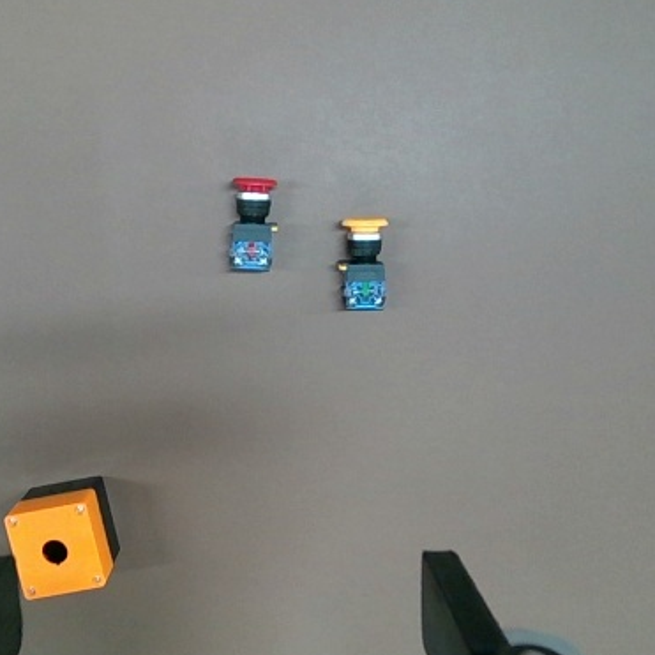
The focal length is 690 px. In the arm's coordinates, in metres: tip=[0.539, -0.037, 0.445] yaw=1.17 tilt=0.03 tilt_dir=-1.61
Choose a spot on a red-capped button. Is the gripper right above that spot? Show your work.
Red-capped button: at (253, 225)
Where the gripper would land: (262, 319)
Error right in the image ≈ -0.006 m
Error up in the image ≈ 0.084 m
Image right, in the arm's axes = (cos(yaw), sin(yaw)) = (cos(1.17), sin(1.17)) = (0.390, 0.921)
Image up, in the arm's axes = (-sin(yaw), cos(yaw)) = (-0.921, 0.390)
Move = error right × image right + error up × image up = -0.006 × (0.390, 0.921) + 0.084 × (-0.921, 0.390) = (-0.080, 0.027) m
Target = tip + move = (0.539, -0.037) + (-0.080, 0.027) = (0.459, -0.010) m
Distance to move = √((-0.080)² + 0.027²) = 0.084 m
Lined up (within 0.02 m)? 0.084 ≥ 0.02, so no
